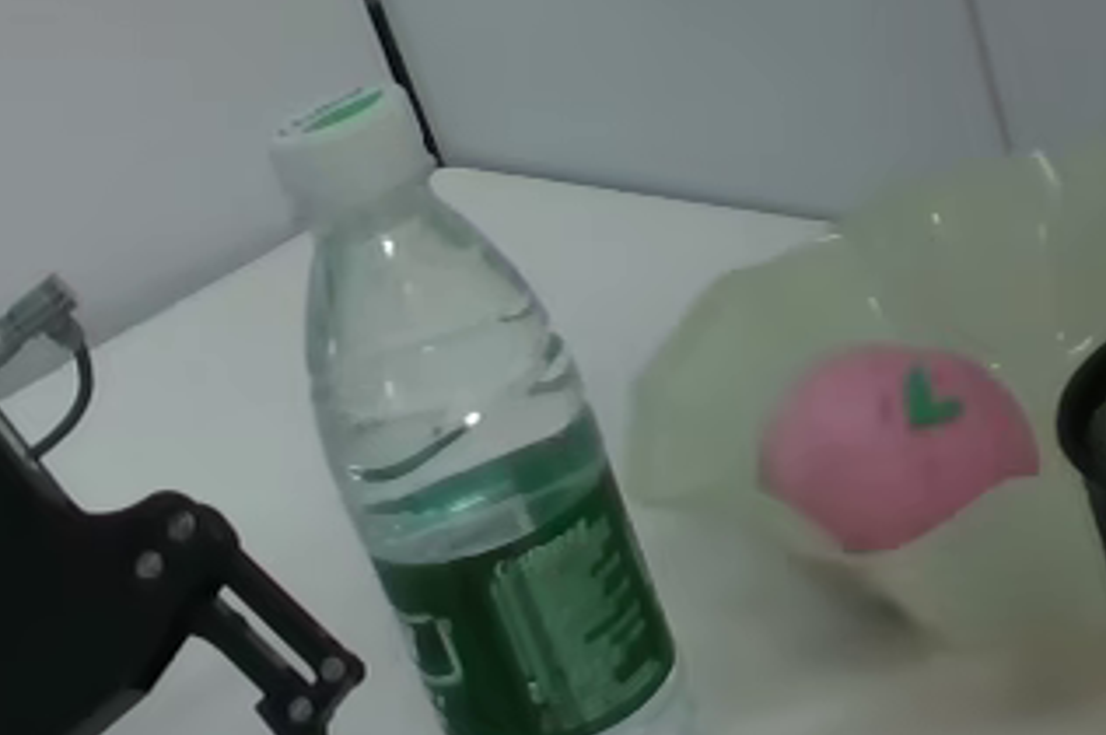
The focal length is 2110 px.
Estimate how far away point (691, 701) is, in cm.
50.2
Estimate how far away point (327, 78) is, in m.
1.01
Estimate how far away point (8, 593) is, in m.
0.41
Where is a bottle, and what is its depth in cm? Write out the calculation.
Pixel: (449, 400)
Endpoints: (351, 512), (593, 419)
Span in pixels = √((593 − 351)² + (512 − 419)²) = 259 px
Actual span ≈ 5.7 cm
Distance = focal length × actual span ÷ span in pixels = 2110 × 5.7 ÷ 259 = 46.4 cm
